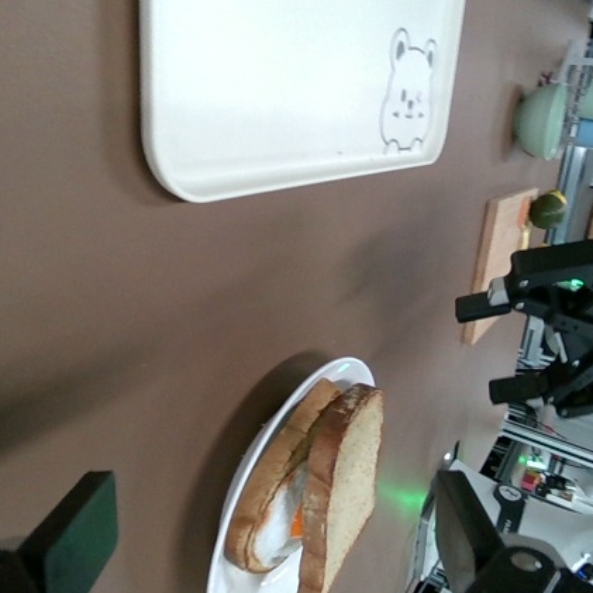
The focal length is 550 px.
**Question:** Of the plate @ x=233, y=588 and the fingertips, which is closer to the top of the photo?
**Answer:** The fingertips

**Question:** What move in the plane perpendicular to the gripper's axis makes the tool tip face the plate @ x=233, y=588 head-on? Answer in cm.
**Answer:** Left 4.4 centimeters; down 16.9 centimeters

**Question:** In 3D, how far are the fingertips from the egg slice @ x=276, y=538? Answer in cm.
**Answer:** 24.6 centimeters

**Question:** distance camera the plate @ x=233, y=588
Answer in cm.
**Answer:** 37.2 centimeters

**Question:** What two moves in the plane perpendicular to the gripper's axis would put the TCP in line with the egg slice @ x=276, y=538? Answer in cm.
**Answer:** Left 1.4 centimeters; down 13.9 centimeters

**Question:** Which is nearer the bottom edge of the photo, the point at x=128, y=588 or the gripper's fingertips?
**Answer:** The point at x=128, y=588

